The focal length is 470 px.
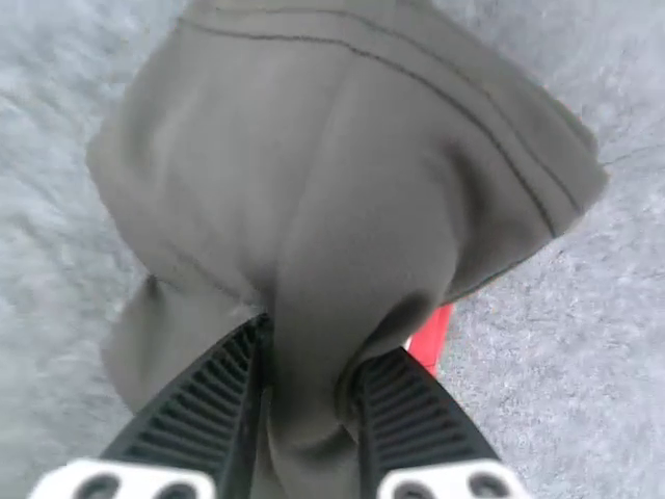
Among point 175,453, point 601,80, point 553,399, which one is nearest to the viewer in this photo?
point 175,453

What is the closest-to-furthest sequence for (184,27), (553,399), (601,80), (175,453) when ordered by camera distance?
(175,453) → (184,27) → (601,80) → (553,399)

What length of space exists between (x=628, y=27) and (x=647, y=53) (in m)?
0.019

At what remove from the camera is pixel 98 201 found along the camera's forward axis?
8.36 inches

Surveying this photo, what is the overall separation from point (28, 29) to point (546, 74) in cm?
24.4

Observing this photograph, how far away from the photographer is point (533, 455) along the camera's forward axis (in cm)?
28.9

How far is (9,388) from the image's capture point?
21.9cm

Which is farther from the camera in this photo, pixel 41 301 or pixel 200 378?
pixel 41 301

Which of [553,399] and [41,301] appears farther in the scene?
[553,399]

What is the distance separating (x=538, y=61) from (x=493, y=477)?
229 mm

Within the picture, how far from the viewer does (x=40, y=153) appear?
0.670 ft

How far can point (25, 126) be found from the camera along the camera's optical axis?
0.660 ft

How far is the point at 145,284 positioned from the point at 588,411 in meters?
0.268

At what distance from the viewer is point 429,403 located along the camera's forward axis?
0.096 meters

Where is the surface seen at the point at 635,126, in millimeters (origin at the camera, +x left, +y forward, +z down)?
(-163, 262, -69)

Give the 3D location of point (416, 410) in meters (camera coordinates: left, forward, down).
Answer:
(-0.015, 0.095, 0.032)

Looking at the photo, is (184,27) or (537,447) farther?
(537,447)

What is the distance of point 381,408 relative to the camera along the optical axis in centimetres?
9.6

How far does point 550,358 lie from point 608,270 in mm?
61

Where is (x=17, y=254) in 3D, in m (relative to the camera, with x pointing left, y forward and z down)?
(0.145, 0.210, 0.002)

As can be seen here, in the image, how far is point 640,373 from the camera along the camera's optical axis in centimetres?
29.4

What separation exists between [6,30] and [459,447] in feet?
0.763

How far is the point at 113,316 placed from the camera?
223mm
